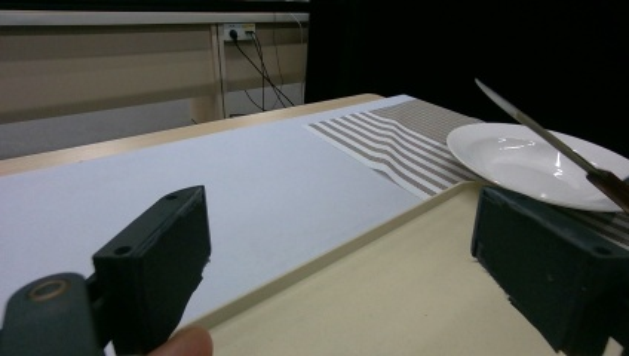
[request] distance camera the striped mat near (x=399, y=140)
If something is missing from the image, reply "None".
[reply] I'd say 19.5 inches.
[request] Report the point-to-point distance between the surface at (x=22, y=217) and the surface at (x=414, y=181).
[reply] It's about 15.9 inches.
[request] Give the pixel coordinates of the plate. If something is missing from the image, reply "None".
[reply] (x=519, y=159)
